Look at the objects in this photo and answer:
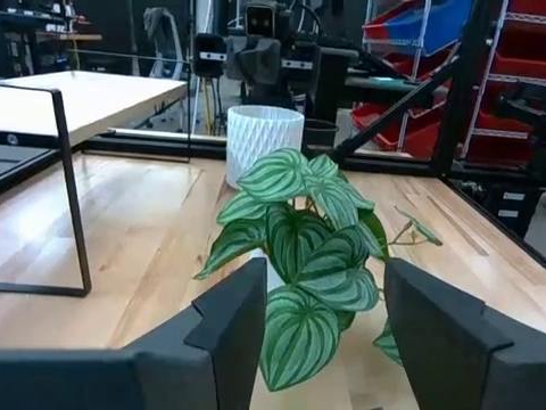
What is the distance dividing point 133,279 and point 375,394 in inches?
9.83

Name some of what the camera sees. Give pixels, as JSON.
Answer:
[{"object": "cup", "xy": [265, 144]}]

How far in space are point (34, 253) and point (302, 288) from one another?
313 millimetres

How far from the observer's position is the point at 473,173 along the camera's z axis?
88.7 centimetres

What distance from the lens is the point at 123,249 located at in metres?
0.43

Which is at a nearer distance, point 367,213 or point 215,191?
point 367,213

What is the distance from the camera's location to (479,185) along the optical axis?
2.974 ft

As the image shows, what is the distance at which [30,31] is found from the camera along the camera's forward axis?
313.3cm

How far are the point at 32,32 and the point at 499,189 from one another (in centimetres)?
367.1

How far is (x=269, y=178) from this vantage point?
0.953 ft

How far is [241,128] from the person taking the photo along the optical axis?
24.03 inches

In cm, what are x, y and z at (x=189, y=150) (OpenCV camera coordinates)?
(-17.6, -11.4, 79.2)

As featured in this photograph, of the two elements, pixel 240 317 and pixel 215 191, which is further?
pixel 215 191

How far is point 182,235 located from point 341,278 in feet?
0.90

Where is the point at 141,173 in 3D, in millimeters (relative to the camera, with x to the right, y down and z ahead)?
(-234, -56, 673)

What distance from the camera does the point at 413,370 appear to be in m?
0.08

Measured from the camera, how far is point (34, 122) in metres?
0.31

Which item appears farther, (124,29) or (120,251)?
(124,29)
